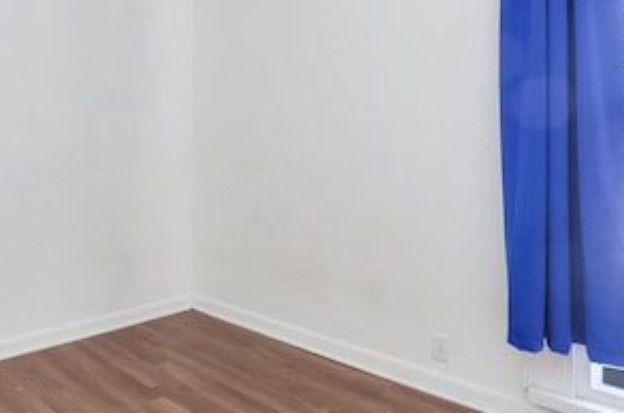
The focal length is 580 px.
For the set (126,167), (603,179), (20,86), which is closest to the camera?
(603,179)

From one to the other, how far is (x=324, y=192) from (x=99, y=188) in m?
1.33

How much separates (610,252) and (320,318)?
4.77 feet

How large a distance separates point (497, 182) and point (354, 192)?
0.70 metres

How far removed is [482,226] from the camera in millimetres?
2799

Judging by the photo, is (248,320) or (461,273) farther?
(248,320)

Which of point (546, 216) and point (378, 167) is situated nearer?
point (546, 216)

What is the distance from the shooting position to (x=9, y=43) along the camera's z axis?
274 centimetres

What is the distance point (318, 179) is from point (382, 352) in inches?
36.8

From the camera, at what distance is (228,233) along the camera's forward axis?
3759mm

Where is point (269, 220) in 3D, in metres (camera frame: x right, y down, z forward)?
(-0.28, 0.08, 3.54)

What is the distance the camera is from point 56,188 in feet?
10.0

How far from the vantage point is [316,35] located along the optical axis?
321 cm

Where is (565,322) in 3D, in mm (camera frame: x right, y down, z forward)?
(908, 419, 2516)

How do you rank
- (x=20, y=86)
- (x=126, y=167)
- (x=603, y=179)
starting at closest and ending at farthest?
1. (x=603, y=179)
2. (x=20, y=86)
3. (x=126, y=167)

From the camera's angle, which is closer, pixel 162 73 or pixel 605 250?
pixel 605 250

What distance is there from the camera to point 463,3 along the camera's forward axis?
107 inches

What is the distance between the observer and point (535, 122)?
249 centimetres

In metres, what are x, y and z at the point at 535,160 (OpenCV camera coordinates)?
(0.83, -0.20, 2.50)

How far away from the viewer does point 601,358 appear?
8.10 feet

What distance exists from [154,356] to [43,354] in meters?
0.60

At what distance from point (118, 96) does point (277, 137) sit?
40.0 inches

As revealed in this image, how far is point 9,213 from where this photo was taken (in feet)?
9.32
